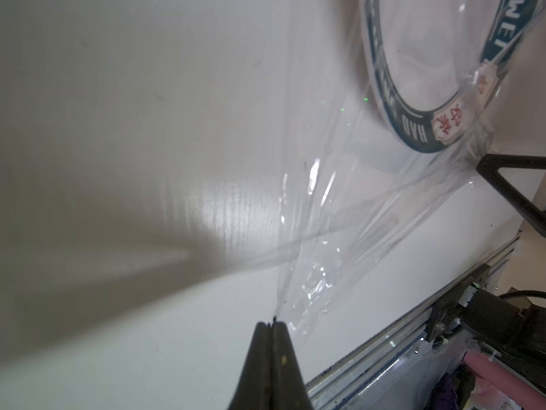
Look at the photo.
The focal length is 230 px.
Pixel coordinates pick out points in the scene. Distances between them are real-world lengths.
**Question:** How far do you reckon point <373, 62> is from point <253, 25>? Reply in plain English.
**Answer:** The segment joining point <373, 62> and point <253, 25> has a length of 6.7 cm.

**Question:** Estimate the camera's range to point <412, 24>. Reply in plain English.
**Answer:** Point <412, 24> lies at roughly 12.0 cm from the camera.

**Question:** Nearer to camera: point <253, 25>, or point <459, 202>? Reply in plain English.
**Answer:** Depth-wise, of point <253, 25> and point <459, 202>, the nearer is point <253, 25>.

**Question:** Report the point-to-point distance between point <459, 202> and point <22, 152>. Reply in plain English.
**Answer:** Going straight from point <459, 202> to point <22, 152> covers 33.2 cm.

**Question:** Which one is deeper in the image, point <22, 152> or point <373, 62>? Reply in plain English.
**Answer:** Looking at point <373, 62> and point <22, 152>, the one further back is point <373, 62>.

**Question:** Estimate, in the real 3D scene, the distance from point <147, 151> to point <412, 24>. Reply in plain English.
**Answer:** Between point <147, 151> and point <412, 24>, the distance is 14.3 cm.

